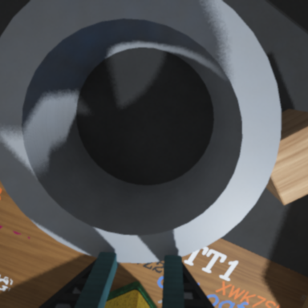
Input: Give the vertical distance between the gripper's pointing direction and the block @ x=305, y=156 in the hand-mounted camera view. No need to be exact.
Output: According to the wrist camera, the block @ x=305, y=156 sits relative to the claw's center line at 4 cm up.
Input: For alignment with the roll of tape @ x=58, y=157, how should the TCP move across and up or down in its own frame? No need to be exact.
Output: Aligning the claw with the roll of tape in the gripper's frame takes 4 cm left and 4 cm up.
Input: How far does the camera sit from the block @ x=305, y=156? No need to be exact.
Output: The camera is separated from the block @ x=305, y=156 by 10 cm.
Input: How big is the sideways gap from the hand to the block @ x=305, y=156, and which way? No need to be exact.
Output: The left/right displacement of the block @ x=305, y=156 relative to the tool tip is 7 cm right.
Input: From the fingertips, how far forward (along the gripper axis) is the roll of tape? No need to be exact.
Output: The axial distance from the jaws to the roll of tape is 2 cm.
